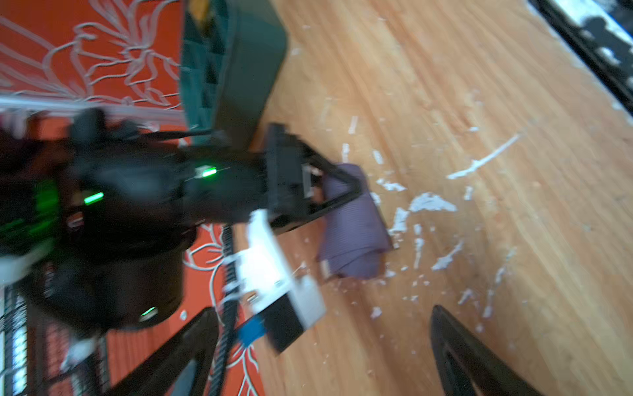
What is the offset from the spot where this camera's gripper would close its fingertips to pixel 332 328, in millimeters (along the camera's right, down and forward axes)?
(17, 133, 223)

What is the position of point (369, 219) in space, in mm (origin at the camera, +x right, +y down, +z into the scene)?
(45, 25, 206)

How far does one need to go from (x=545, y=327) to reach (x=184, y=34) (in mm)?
628

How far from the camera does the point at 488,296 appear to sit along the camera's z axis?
0.168 metres

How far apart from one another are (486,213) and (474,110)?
2.76 inches

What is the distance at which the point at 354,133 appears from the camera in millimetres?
247

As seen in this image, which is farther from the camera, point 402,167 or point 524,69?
point 402,167

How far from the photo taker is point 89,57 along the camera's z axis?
21.13 inches

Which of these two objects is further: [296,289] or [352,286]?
[352,286]

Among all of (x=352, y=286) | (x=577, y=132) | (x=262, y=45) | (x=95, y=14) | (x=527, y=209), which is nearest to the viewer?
(x=577, y=132)

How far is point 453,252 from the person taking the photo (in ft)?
0.599

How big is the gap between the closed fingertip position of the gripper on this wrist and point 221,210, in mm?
102

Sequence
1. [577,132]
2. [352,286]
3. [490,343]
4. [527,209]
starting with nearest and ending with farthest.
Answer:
[577,132] → [527,209] → [490,343] → [352,286]

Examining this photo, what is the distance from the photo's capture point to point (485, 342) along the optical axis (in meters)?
0.173

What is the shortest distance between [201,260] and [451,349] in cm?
69.2

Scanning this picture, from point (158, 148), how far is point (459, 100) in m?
0.214

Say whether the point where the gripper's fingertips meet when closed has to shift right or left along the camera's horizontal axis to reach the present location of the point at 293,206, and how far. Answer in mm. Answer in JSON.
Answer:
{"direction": "left", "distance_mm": 20}

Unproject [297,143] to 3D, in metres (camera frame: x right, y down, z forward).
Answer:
(-0.019, -0.034, 0.170)

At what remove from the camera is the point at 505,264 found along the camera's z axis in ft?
0.518

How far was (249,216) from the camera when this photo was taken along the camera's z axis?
6.65 inches

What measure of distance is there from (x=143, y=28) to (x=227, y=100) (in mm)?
414

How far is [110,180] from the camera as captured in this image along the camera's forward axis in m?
0.129

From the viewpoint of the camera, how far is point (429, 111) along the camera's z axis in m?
0.184

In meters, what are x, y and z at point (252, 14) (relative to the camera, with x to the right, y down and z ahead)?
(-0.091, -0.216, 0.290)

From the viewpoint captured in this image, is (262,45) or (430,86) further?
(262,45)

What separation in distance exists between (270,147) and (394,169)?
0.122 metres

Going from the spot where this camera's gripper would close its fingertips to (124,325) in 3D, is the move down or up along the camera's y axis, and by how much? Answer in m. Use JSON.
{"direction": "down", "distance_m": 0.037}
